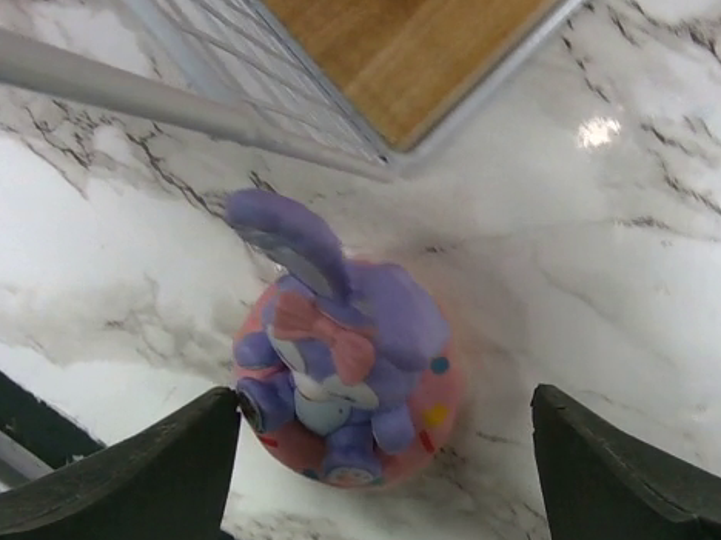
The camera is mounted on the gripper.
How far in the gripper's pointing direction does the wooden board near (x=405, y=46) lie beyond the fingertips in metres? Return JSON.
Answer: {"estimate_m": 0.06}
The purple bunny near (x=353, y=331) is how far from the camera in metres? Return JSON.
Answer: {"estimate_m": 0.12}
